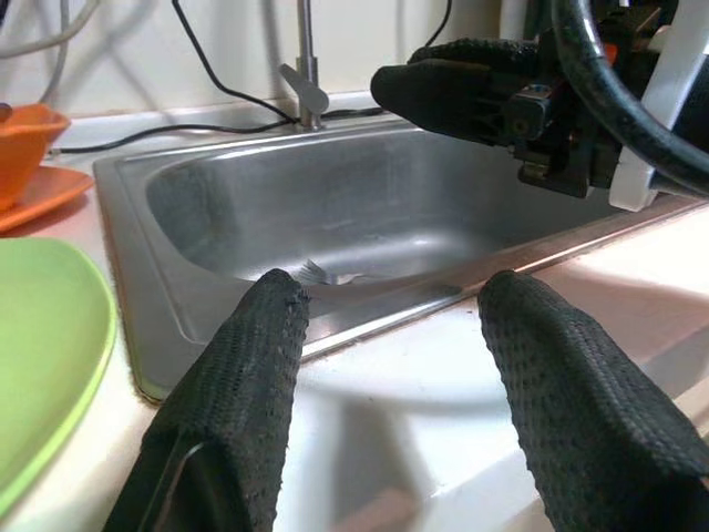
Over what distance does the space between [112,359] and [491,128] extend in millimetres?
169

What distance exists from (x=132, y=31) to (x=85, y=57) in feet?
0.191

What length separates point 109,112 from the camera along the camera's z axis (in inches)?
20.19

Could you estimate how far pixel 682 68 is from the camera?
11.6cm

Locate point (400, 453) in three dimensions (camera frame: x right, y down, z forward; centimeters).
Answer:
(1.3, 5.6, 13.9)

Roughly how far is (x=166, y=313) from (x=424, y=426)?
0.124m

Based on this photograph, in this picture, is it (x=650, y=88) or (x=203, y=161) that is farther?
(x=203, y=161)

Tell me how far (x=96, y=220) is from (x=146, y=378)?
0.211 meters

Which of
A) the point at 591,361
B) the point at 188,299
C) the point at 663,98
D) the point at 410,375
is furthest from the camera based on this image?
the point at 188,299

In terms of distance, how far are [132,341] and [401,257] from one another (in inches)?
18.78

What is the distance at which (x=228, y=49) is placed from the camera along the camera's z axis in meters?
0.552

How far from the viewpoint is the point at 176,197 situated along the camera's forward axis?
43.9 centimetres

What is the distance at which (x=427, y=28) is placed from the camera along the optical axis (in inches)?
27.16

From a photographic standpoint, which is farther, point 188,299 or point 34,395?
point 188,299

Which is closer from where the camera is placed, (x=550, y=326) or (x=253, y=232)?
(x=550, y=326)

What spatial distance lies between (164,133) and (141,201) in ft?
0.732

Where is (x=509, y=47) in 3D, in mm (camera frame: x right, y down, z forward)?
(53, -80, 156)

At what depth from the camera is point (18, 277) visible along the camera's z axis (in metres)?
0.212

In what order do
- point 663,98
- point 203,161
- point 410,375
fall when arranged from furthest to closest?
point 203,161
point 410,375
point 663,98

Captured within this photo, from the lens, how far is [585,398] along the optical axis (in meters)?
0.063

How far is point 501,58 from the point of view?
15.7 cm

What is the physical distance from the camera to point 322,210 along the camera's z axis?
0.579 meters

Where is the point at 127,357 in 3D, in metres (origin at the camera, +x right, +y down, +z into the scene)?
(-0.090, 0.033, 0.173)
